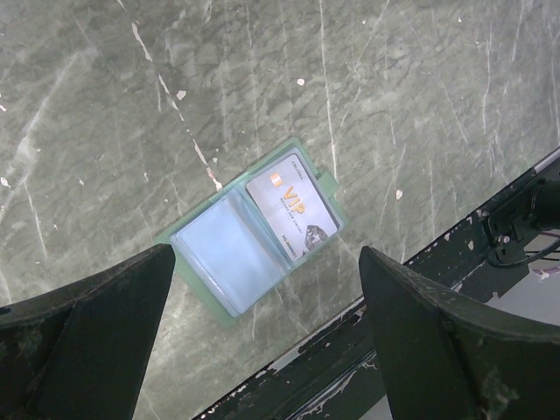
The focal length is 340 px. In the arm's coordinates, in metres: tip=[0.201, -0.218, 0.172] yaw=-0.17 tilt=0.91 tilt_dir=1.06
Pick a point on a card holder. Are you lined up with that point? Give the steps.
Card holder: at (230, 251)
Spot straight below the gripper: (213, 229)
Error right in the picture ≈ 0.015 m
Error up in the picture ≈ -0.021 m
Picture right, in the arm's axes = (cos(yaw), sin(yaw)) = (cos(-0.17), sin(-0.17)) = (0.986, -0.169)
Picture up, in the arm's axes = (-sin(yaw), cos(yaw)) = (0.169, 0.986)
Move = error right * picture right + error up * picture up = 0.015 * (0.986, -0.169) + (-0.021) * (0.169, 0.986) = (0.011, -0.023) m
Target = tip + move = (0.201, -0.218) + (0.011, -0.023) = (0.212, -0.241) m
Length of the move = sqrt(0.011^2 + (-0.023)^2) = 0.025 m
Lined up (within 0.02 m)? 0.025 >= 0.02, so no
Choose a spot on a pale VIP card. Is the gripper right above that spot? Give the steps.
Pale VIP card: at (289, 200)
Spot straight below the gripper: (213, 229)
Error right in the picture ≈ 0.068 m
Error up in the picture ≈ 0.024 m
Picture right, in the arm's axes = (cos(yaw), sin(yaw)) = (cos(-0.17), sin(-0.17)) = (0.986, -0.169)
Picture up, in the arm's axes = (-sin(yaw), cos(yaw)) = (0.169, 0.986)
Move = error right * picture right + error up * picture up = 0.068 * (0.986, -0.169) + 0.024 * (0.169, 0.986) = (0.071, 0.012) m
Target = tip + move = (0.201, -0.218) + (0.071, 0.012) = (0.272, -0.206) m
Length of the move = sqrt(0.071^2 + 0.012^2) = 0.072 m
Lined up (within 0.02 m)? 0.072 >= 0.02, so no
